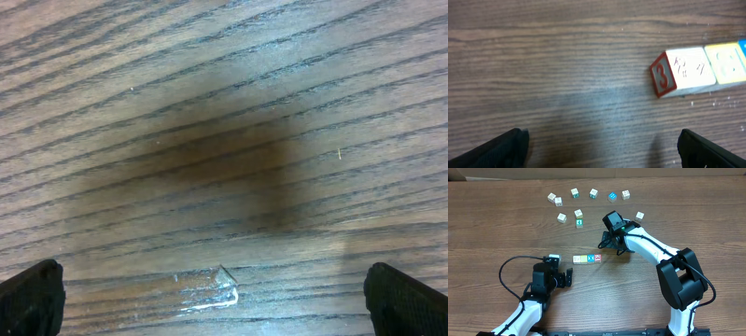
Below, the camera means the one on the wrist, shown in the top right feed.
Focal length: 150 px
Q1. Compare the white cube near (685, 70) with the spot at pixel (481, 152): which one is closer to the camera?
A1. spot at pixel (481, 152)

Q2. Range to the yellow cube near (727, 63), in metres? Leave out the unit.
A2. 0.110

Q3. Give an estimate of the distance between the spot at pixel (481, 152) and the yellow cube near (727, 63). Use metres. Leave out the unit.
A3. 0.158

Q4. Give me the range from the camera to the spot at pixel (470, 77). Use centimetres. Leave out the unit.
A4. 12.0

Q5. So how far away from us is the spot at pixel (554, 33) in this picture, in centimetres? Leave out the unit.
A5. 13.9

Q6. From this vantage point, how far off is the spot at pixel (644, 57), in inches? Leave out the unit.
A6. 5.5

